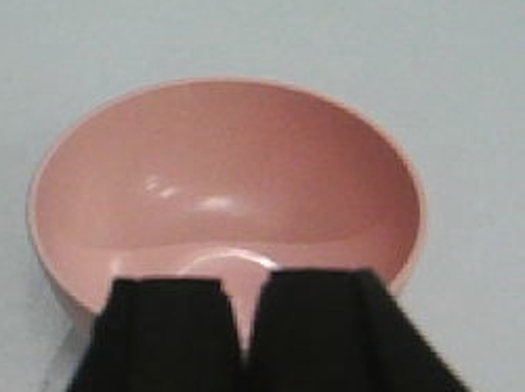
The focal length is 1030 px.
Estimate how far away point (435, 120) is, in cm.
47.8
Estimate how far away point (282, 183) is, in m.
0.407
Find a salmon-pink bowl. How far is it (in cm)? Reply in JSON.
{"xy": [211, 179], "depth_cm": 40.8}
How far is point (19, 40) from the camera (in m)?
0.529
